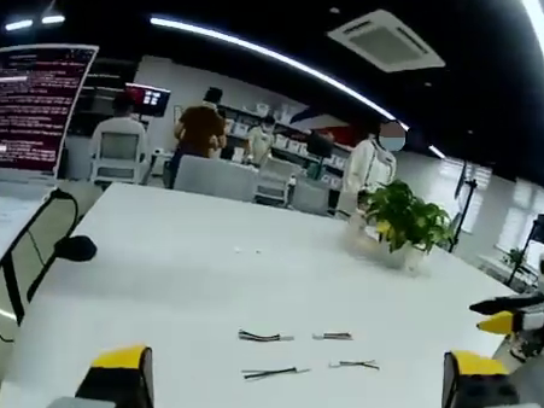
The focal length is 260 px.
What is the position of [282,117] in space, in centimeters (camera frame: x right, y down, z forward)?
(22.6, -213.9, 607.2)

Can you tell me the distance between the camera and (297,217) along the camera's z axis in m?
1.262

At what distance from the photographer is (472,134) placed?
346.0 centimetres

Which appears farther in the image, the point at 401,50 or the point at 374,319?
the point at 401,50

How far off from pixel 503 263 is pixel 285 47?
15.832 feet

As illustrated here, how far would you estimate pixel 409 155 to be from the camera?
5704mm

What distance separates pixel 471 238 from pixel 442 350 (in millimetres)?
5143

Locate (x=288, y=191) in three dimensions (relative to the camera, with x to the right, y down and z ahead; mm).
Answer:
(227, -173, 3472)

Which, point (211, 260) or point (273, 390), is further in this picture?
point (211, 260)

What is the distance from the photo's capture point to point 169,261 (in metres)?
0.513

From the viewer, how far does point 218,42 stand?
14.011 feet

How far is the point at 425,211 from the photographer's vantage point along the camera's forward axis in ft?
2.676

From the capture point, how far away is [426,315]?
541mm

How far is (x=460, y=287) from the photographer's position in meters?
0.836

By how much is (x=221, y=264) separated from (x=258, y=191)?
270.8 centimetres

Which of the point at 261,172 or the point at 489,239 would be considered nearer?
the point at 261,172

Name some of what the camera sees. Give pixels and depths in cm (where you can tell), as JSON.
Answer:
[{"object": "white table", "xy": [187, 285], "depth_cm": 44.4}, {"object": "potted plant", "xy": [407, 222], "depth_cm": 83.7}, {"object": "laptop", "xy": [11, 117]}]

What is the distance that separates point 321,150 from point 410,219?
397.6 centimetres
